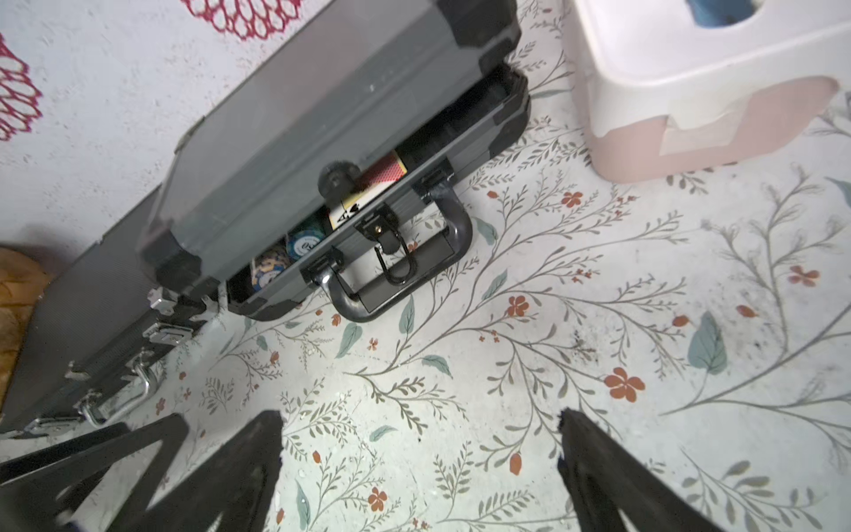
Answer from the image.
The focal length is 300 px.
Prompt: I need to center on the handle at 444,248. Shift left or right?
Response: right

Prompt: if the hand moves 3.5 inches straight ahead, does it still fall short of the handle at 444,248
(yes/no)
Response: yes

